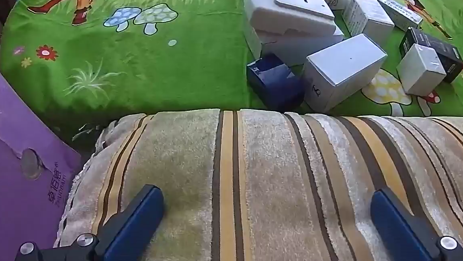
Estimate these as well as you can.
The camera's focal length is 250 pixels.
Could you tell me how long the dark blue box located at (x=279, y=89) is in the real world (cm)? 5.4 cm
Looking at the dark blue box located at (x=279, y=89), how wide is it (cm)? 3.4 cm
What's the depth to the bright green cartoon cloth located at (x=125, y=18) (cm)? 26.6 cm
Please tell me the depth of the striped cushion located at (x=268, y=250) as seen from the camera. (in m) 0.088 m
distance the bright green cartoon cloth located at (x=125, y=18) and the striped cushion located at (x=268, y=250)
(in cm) 31.3 cm
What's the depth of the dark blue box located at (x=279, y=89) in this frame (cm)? 19.9 cm
